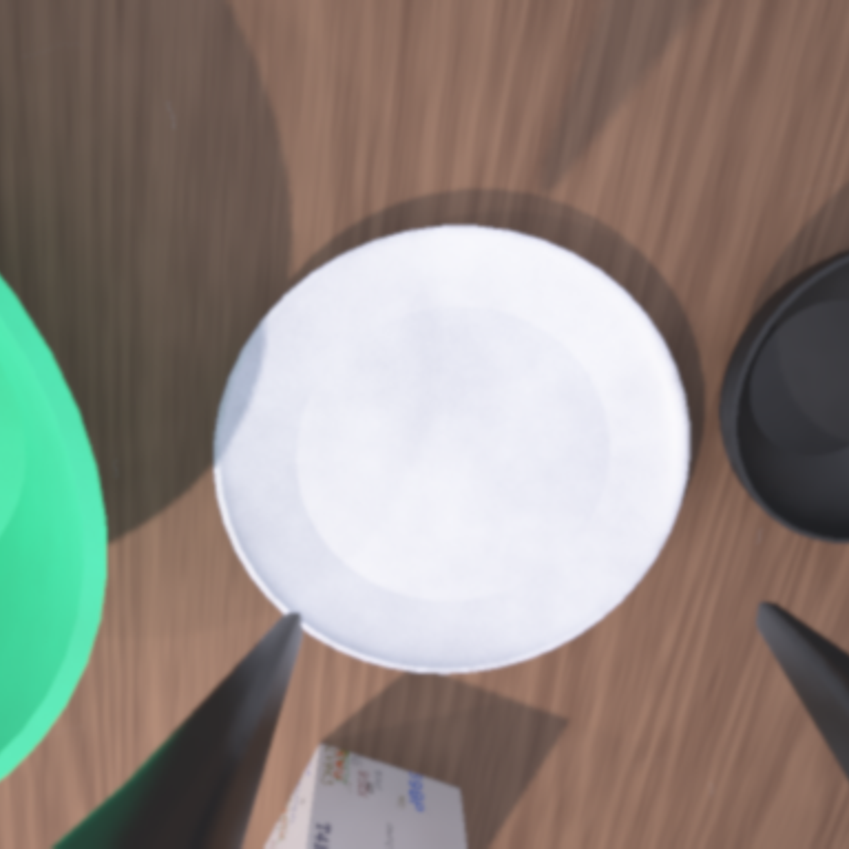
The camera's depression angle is 72°.
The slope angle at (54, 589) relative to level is 56°.
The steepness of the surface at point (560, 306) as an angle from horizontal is 17°.
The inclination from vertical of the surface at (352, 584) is 75°.
